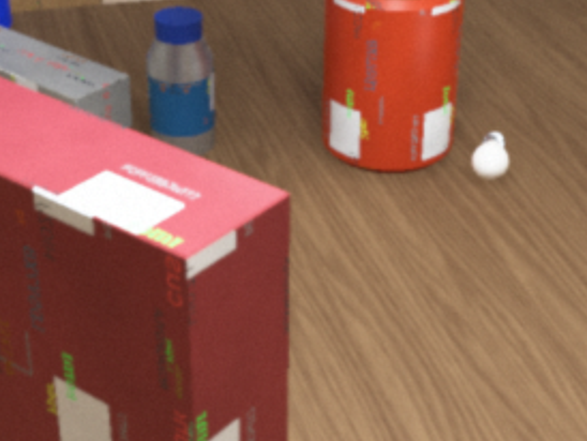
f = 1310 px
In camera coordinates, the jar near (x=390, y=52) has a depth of 31 in.
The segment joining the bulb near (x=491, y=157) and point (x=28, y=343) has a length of 17 in.
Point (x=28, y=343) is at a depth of 18 in.
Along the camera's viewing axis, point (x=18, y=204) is 17 in out.
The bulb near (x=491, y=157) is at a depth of 32 in.
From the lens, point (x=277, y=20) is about 41 in away.
